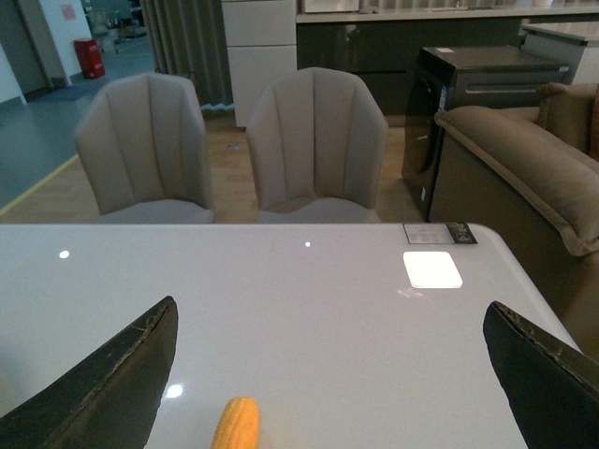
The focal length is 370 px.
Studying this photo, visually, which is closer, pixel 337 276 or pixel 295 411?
pixel 295 411

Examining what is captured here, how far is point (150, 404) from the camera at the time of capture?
0.09 m

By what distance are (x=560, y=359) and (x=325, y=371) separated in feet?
1.47

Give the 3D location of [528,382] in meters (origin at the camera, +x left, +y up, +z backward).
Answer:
(-0.051, -0.034, -0.083)

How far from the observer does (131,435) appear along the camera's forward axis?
3.08 inches

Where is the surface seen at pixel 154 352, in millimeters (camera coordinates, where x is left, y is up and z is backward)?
(33, -28, -85)

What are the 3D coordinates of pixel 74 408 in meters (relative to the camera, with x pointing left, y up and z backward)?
(0.038, -0.031, -0.063)

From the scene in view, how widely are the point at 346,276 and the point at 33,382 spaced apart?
1.579ft

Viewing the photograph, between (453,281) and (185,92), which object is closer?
(453,281)

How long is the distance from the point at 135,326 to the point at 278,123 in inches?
41.54

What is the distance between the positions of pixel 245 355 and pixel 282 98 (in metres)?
0.78

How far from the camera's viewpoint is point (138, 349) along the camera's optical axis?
3.11 inches

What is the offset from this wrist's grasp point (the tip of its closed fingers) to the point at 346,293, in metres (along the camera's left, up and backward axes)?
(-0.071, -0.086, -0.526)

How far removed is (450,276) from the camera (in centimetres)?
65.8

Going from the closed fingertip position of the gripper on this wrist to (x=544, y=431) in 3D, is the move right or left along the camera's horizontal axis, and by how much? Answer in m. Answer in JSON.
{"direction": "right", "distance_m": 0.044}

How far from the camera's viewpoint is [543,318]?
57.4 centimetres

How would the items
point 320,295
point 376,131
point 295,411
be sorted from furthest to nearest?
1. point 376,131
2. point 320,295
3. point 295,411

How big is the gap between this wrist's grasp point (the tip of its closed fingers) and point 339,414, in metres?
0.39

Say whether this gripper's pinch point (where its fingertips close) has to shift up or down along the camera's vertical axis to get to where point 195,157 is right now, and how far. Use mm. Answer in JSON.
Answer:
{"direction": "up", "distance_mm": 237}

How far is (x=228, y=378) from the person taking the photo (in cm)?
47.8

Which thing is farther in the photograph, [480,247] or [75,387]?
[480,247]

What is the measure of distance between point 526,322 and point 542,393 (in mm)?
16

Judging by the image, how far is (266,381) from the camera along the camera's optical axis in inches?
18.74

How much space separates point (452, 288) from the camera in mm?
633

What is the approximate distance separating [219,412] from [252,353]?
9.9 centimetres

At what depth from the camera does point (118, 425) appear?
7.3 cm

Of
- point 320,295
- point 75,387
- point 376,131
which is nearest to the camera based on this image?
point 75,387
